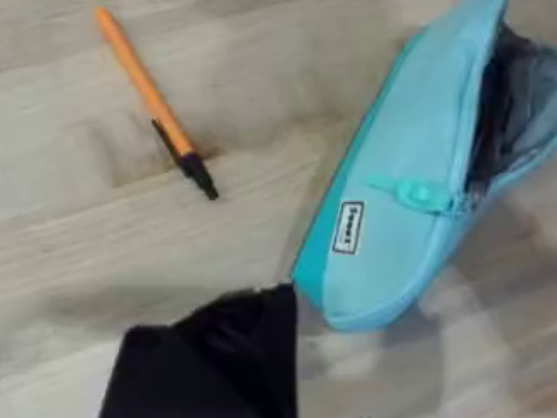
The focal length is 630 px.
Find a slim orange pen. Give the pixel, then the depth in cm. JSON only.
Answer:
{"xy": [154, 106], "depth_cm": 41.6}

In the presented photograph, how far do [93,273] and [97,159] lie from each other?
0.073 meters

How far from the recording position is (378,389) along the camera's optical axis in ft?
1.354

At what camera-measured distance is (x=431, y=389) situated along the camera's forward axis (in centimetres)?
41.9

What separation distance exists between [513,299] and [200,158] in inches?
9.48

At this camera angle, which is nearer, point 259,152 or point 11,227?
point 11,227

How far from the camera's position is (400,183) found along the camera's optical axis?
1.162 ft

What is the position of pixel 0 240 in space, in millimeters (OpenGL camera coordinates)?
(-170, -20, -391)

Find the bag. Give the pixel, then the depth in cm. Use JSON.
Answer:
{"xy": [418, 180], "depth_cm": 35.0}

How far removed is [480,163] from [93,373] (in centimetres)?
26.6

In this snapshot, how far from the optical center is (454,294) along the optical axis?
17.10 inches

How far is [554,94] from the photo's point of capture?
0.400 metres

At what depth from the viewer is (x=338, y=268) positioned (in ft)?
1.242

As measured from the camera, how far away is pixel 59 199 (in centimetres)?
40.1

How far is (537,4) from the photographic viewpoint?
19.25 inches

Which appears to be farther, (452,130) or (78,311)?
(78,311)

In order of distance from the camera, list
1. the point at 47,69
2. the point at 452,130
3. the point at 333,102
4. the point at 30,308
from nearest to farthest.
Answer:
the point at 452,130 < the point at 30,308 < the point at 47,69 < the point at 333,102

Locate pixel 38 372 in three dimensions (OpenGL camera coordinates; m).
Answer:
(-0.145, -0.099, -0.380)

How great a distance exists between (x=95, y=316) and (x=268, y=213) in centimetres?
12.8
